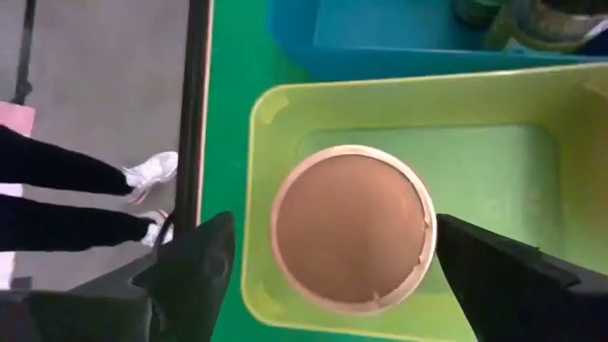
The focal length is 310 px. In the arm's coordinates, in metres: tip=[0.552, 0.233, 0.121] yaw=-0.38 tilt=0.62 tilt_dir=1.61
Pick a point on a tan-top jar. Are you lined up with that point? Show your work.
Tan-top jar: at (351, 228)
Where the gripper would land if it went straight down: (336, 225)
Error right in the image ≈ 0.008 m
Error up in the image ≈ -0.001 m
Image right, in the arm's axes = (cos(yaw), sin(yaw)) = (cos(-0.38), sin(-0.38)) = (0.929, -0.371)
Image up, in the arm's axes = (-sin(yaw), cos(yaw)) = (0.371, 0.929)
Move = error right * image right + error up * image up = 0.008 * (0.929, -0.371) + (-0.001) * (0.371, 0.929) = (0.007, -0.004) m
Target = tip + move = (0.552, 0.233) + (0.007, -0.004) = (0.559, 0.229) m
Distance to move = sqrt(0.007^2 + (-0.004)^2) = 0.008 m
Lined up (within 0.02 m)? 0.008 < 0.02, so yes
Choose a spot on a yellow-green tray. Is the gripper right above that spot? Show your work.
Yellow-green tray: at (276, 114)
Where the gripper would land if it went straight down: (336, 225)
Error right in the image ≈ -0.046 m
Error up in the image ≈ 0.070 m
Image right, in the arm's axes = (cos(yaw), sin(yaw)) = (cos(-0.38), sin(-0.38)) = (0.929, -0.371)
Image up, in the arm's axes = (-sin(yaw), cos(yaw)) = (0.371, 0.929)
Move = error right * image right + error up * image up = -0.046 * (0.929, -0.371) + 0.070 * (0.371, 0.929) = (-0.017, 0.082) m
Target = tip + move = (0.552, 0.233) + (-0.017, 0.082) = (0.535, 0.315) m
Distance to move = sqrt((-0.017)^2 + 0.082^2) = 0.084 m
Lined up (within 0.02 m)? 0.084 >= 0.02, so no
